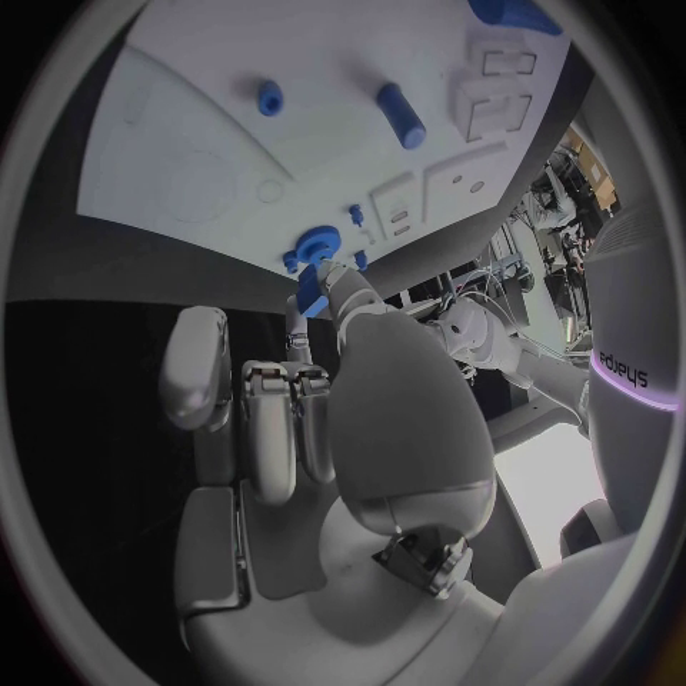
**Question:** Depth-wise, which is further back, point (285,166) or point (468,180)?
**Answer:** point (468,180)

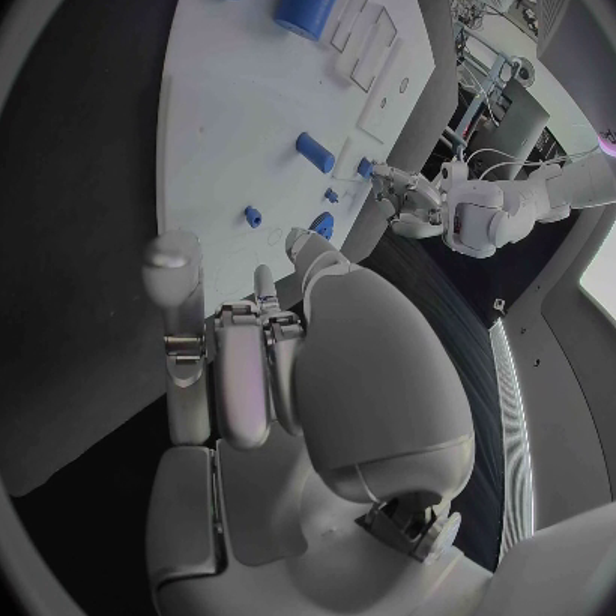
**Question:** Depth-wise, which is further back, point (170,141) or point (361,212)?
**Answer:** point (361,212)

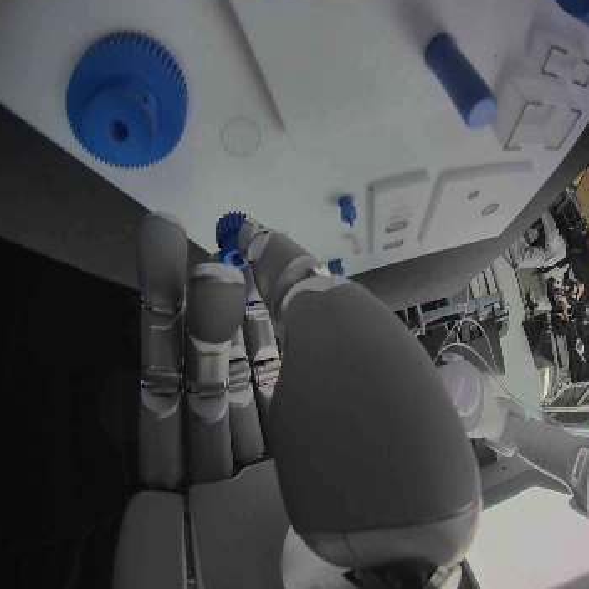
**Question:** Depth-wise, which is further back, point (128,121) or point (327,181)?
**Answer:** point (327,181)

